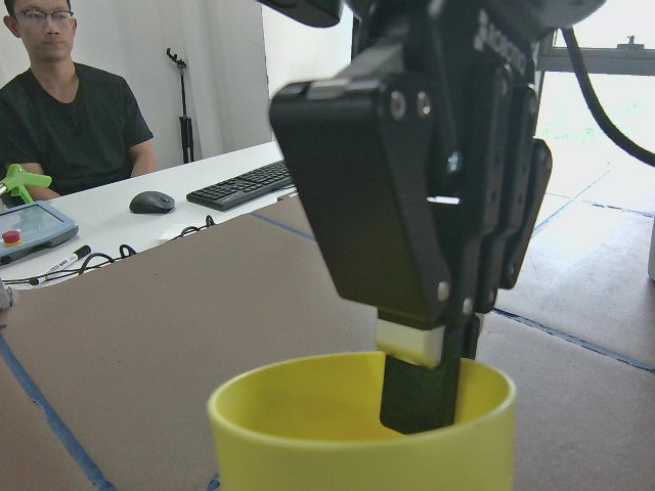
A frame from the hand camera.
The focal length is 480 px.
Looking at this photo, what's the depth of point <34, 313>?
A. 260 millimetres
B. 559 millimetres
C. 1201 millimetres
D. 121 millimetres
B
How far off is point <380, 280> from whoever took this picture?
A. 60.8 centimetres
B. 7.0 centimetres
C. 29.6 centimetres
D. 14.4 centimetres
D
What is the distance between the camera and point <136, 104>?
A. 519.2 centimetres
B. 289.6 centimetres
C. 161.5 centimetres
C
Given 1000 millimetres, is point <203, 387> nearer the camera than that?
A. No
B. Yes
B
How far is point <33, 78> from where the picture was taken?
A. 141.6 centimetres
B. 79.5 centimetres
A
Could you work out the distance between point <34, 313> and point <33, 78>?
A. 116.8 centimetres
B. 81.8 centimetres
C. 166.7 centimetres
A
